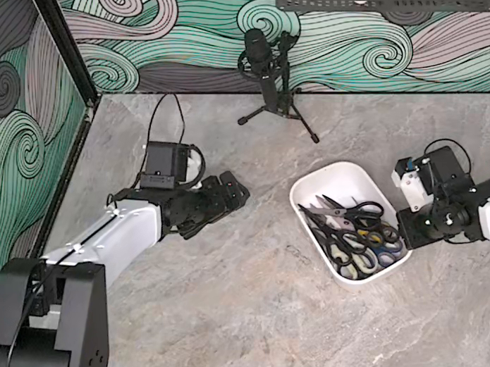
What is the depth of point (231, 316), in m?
0.892
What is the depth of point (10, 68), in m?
0.961
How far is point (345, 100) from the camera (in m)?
1.239
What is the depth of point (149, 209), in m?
0.640
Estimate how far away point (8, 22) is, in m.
0.955
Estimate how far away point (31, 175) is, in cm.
103.6
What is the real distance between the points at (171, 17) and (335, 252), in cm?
61.6
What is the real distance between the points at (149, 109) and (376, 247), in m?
0.627
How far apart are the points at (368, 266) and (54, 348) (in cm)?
57.3
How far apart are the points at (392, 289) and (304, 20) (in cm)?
59.2
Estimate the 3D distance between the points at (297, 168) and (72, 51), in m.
0.572
